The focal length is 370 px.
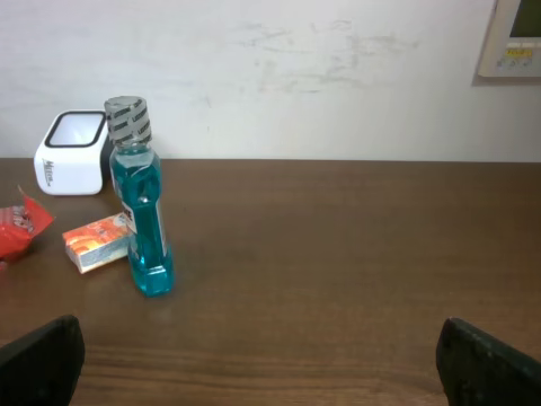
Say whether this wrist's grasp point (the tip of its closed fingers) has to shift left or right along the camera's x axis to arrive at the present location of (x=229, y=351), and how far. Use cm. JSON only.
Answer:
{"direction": "left", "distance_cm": 2.9}

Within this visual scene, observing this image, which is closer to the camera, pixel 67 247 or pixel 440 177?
pixel 67 247

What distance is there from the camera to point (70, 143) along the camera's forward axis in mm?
494

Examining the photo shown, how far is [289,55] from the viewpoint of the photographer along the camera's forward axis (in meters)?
0.549

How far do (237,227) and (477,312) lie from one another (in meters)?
0.261

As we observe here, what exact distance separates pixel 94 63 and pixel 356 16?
400mm

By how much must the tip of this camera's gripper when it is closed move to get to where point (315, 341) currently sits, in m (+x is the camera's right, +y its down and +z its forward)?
(0.040, 0.078, 0.205)

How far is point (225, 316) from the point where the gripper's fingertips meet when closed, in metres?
0.237

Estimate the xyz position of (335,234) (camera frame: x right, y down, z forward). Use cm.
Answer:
(7.6, 3.7, 43.5)

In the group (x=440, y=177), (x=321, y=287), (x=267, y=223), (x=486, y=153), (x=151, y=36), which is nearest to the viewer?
(x=321, y=287)

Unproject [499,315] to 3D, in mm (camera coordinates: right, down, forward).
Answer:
(204, 100, 330)

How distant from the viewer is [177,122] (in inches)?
23.70

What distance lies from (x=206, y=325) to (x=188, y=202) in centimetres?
21.9

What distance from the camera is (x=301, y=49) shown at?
1.784ft

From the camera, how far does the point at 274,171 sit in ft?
1.912

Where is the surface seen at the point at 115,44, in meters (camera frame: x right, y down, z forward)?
(-0.233, -0.238, 0.538)

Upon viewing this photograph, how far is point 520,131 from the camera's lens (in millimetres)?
611

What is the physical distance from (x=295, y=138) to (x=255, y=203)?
0.176m

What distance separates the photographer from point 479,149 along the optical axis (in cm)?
62.8

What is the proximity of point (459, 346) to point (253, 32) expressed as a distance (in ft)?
1.744

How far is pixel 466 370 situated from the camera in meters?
0.084

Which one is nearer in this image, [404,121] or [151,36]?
[151,36]

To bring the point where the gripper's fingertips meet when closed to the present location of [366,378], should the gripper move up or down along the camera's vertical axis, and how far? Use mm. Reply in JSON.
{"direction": "down", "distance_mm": 95}

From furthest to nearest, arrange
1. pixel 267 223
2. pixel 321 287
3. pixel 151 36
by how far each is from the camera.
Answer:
pixel 151 36 → pixel 267 223 → pixel 321 287

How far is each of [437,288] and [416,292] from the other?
0.93 inches

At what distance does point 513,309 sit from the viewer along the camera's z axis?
0.336 meters

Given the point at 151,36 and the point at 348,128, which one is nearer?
the point at 151,36
